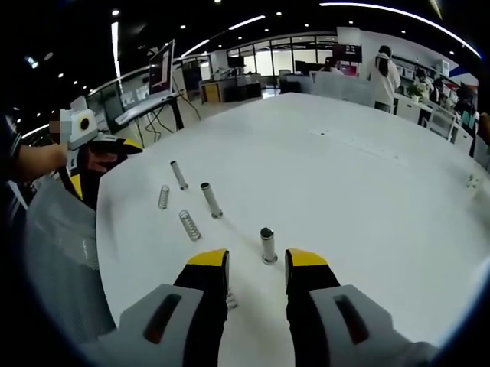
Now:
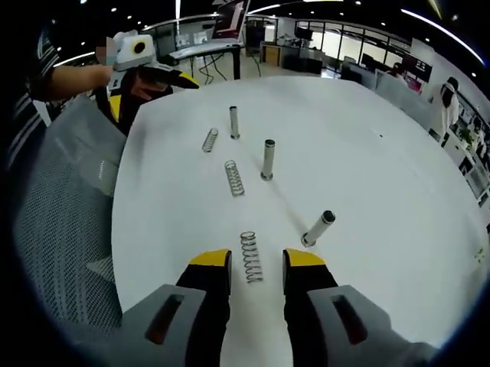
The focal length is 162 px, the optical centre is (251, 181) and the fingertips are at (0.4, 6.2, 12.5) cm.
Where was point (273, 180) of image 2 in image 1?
[223, 216]
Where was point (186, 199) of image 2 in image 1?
[156, 255]
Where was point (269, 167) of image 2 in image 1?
[215, 206]
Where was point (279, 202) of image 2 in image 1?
[234, 234]
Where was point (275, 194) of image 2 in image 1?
[228, 228]
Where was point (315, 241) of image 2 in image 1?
[276, 256]
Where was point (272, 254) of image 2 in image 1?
[242, 281]
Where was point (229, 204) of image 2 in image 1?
[191, 249]
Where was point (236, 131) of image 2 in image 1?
[183, 182]
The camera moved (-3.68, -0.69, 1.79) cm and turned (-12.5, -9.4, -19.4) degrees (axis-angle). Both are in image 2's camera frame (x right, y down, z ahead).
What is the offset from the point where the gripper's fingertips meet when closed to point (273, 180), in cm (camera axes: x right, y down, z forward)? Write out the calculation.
Match in image 1: (223, 216)
Lens distortion: small
Without the rotation = (223, 216) rotated by (12.5, 9.4, 19.4) degrees = (246, 174)
Disparity in x = 246 - 273 = -27 px
Pixels from centre = 246 - 251 = -5 px
Depth = (focal length · move right - pixels from centre · move ahead) / disparity = (162 · (-3.68) - (-5) · 1.79) / (-27) = (-596.16 - (-8.95)) / (-27) = -587.21 / (-27) = 21.7 cm
Right of the camera = (x - centre x) · depth / focal length = (273 - 251) · 21.7 / 162 = 2.9 cm
Down from the camera = (y - centre y) · depth / focal length = (180 - 181) · 21.7 / 162 = -0.1 cm
From the fingertips = (right, down, depth) - fingertips = (2.9, -0.1, 21.7) - (0.4, 6.2, 12.5) = (2.5, -6.3, 9.2) cm
Is that point where the fingertips would close? no
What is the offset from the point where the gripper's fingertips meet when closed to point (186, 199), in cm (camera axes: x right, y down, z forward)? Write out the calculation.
Match in image 1: (156, 255)
Lens distortion: too large to triangulate
Depth by eye ≈ 19.2 cm
Right of the camera ≈ -8.2 cm
Down from the camera ≈ 2.4 cm
From the fingertips = (right, down, depth) - fingertips = (-8.2, 2.4, 19.2) - (0.4, 6.2, 12.5) = (-8.6, -3.8, 6.7) cm
Is that point where the fingertips would close? no
